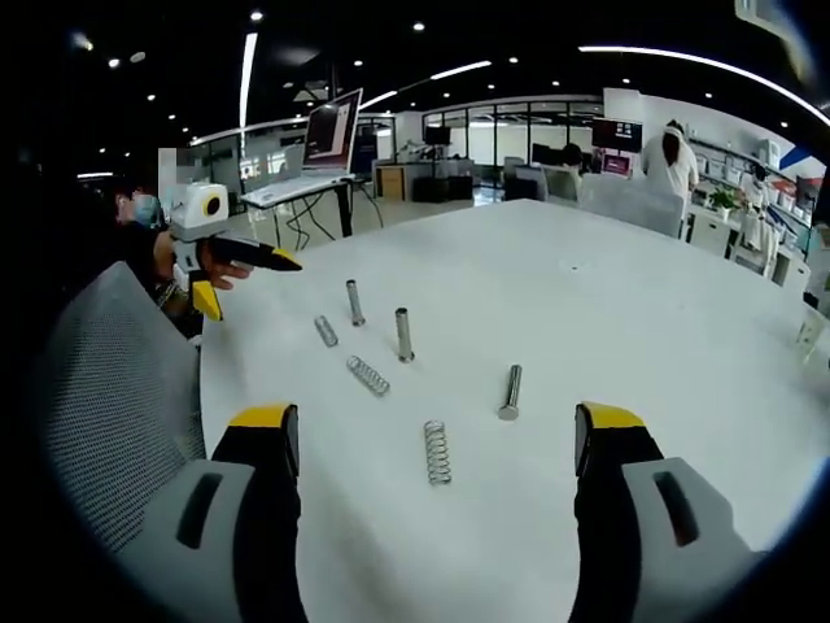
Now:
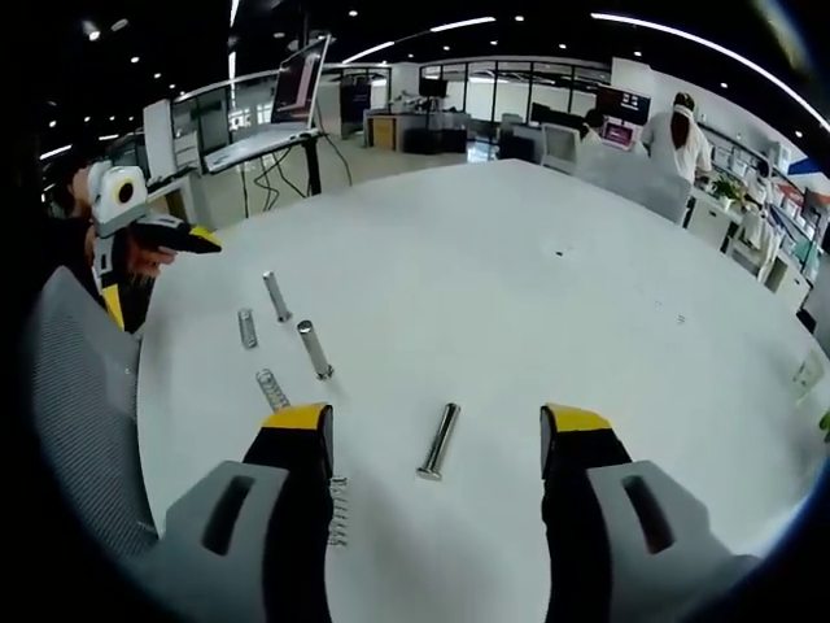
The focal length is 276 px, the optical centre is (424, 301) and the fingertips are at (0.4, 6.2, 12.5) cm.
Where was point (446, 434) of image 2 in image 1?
[515, 385]
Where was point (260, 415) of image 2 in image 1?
[354, 395]
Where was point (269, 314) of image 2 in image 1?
[343, 321]
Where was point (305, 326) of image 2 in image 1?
[401, 312]
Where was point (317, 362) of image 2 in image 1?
[404, 346]
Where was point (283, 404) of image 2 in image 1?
[379, 382]
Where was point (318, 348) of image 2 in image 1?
[407, 333]
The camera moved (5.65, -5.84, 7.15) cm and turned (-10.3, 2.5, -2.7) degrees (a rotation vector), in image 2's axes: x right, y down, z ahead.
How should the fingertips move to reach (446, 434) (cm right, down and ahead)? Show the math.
In image 1: (515, 385)
Lens distortion: small
With the camera's turn undone = (515, 385) rotated by (10.3, -2.5, 2.7) degrees = (496, 336)
Parallax in y = 336 - 434 = -98 px
Pixels from centre = 336 - 301 = 35 px
Depth = (focal length · move down - pixels from centre · move ahead) / parallax = (276 · (-5.84) - 35 · 7.15) / (-98) = (-1611.84 - 250.25) / (-98) = -1862.09 / (-98) = 19.0 cm
Right of the camera ≈ 1.7 cm
Down from the camera ≈ 10.1 cm
From the fingertips = (right, down, depth) - fingertips = (1.7, 10.1, 19.0) - (0.4, 6.2, 12.5) = (1.3, 3.9, 6.5) cm
Between the fingers? no
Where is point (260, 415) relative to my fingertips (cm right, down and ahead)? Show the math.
In image 1: (354, 395)
Lens distortion: too large to triangulate
Estimated depth ≈ 18.6 cm
Right of the camera ≈ -13.7 cm
Down from the camera ≈ 9.6 cm
From the fingertips = (right, down, depth) - fingertips = (-13.7, 9.6, 18.6) - (0.4, 6.2, 12.5) = (-14.1, 3.4, 6.1) cm
Between the fingers? no
